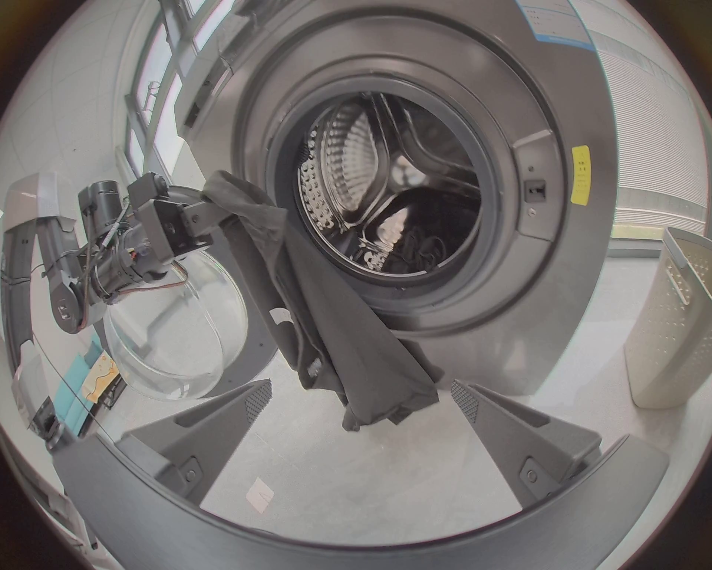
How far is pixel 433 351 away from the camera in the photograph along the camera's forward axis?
0.340 metres

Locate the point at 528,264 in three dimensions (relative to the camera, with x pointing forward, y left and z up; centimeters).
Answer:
(17.3, -19.7, 2.3)

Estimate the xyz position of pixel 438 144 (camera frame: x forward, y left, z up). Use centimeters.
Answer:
(34.8, -18.2, 31.0)

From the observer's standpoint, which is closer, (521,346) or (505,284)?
(505,284)

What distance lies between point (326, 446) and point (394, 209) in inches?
26.69

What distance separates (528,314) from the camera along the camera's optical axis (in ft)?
0.672

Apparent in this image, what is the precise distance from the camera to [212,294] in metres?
0.270

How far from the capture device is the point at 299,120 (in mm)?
176

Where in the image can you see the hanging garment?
[319, 319]

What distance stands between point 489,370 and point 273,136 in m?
0.525

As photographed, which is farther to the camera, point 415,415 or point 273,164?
point 415,415

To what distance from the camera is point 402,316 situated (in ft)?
1.048

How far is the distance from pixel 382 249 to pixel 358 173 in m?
0.242

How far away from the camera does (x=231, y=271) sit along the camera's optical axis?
0.991 feet

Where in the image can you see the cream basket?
[675,326]

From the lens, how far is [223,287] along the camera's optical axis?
292mm

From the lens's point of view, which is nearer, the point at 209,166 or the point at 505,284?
the point at 505,284

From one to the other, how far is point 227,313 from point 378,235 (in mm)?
462

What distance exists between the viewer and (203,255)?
0.269m
